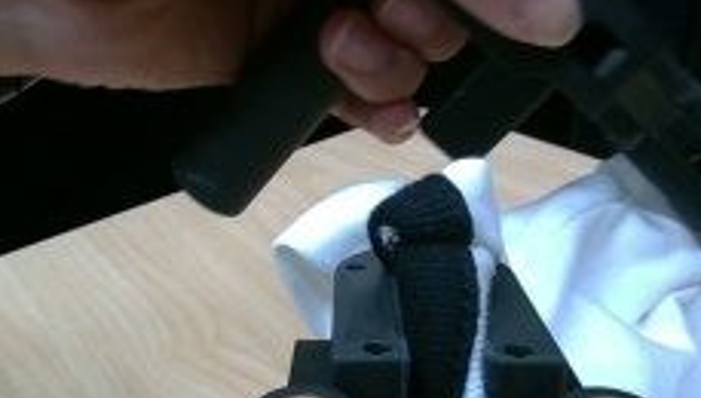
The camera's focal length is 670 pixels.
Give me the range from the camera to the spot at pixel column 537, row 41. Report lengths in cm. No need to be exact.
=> ~13 cm.
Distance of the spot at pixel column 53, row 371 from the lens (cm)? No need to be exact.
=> ~36 cm.
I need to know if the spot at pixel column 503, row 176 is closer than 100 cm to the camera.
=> Yes.
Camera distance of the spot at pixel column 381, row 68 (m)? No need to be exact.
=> ~0.16 m.
